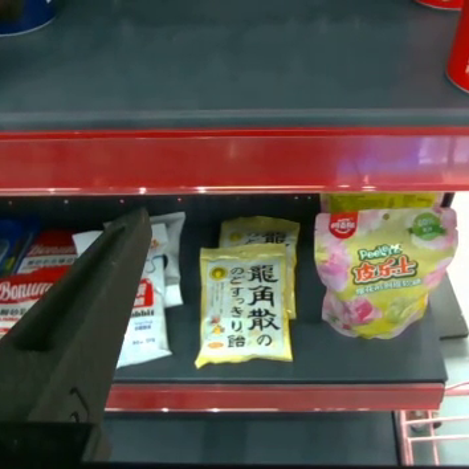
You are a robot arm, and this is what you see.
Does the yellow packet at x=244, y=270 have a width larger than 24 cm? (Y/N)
N
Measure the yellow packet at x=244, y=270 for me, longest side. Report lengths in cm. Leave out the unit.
17.7
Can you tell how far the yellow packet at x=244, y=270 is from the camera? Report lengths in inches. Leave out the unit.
26.4
